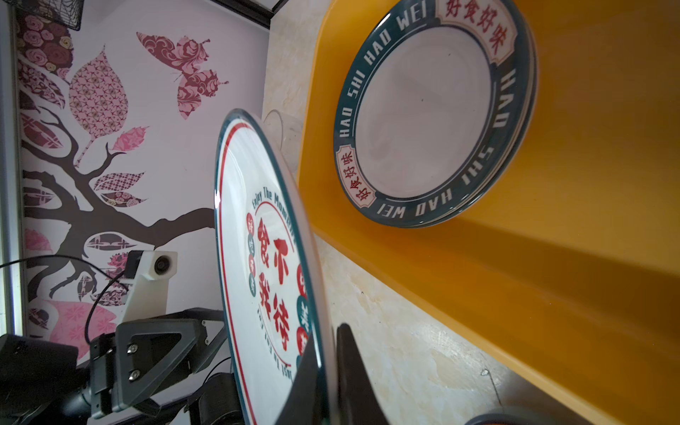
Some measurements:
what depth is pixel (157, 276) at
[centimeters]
Depth: 27.5 centimeters.
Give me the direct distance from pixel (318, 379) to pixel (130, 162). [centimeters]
I get 66.8 centimeters.
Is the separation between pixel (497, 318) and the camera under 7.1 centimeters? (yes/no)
no
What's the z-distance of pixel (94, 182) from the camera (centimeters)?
Pixel (94, 182) sits about 51.0 centimeters away.
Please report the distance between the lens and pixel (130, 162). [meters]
Its depth is about 0.541 meters.
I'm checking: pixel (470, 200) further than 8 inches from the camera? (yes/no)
no
